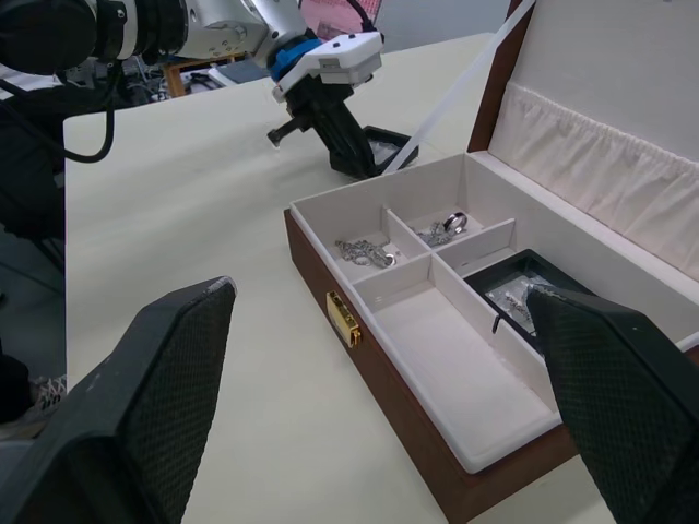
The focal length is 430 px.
How far does the camera sit from point (119, 348)?
0.07 m.
Which one is deeper in the image, point (664, 94) or point (324, 61)?
Point (324, 61).
Depth to point (445, 162), please.
0.36 m.
Could you tell me how far apart point (324, 61) and point (664, 94) really are?
0.24 m.
Give me the range from the camera to point (334, 368).
0.28 m.
Guess how far point (96, 16) is from the lens.
0.30 m.
What's the depth of point (496, 37) in this frame?
0.32 m.
